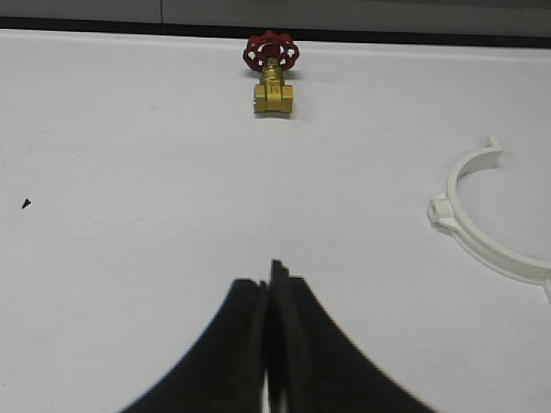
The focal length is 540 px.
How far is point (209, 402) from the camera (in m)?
0.072
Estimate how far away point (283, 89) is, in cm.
47.8
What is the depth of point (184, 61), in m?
0.537
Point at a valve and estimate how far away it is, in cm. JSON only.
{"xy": [271, 53], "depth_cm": 50.5}
